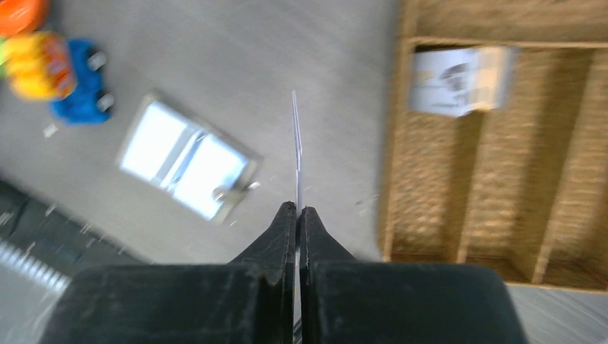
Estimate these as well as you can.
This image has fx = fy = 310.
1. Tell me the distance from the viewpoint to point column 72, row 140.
approx. 41cm
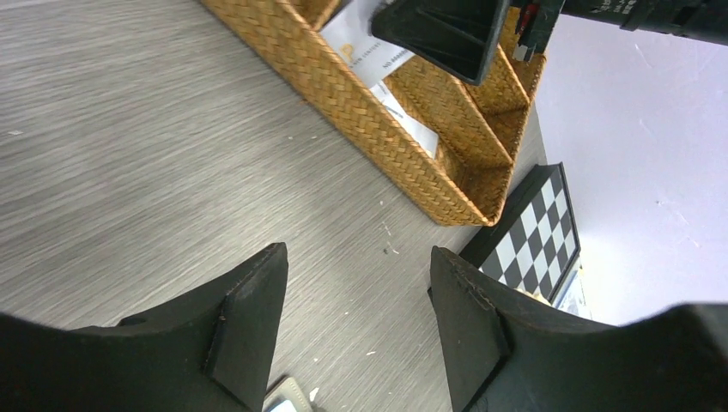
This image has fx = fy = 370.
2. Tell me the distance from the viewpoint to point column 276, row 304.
approx. 13cm
